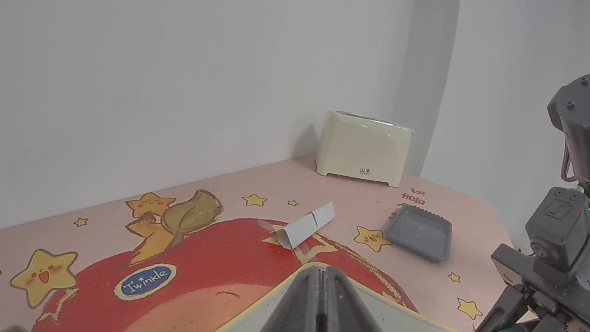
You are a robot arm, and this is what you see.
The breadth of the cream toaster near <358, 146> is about 15.2 centimeters.
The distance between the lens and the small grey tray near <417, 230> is 36.0 centimeters.
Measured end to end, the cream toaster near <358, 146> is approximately 22.5 centimeters.
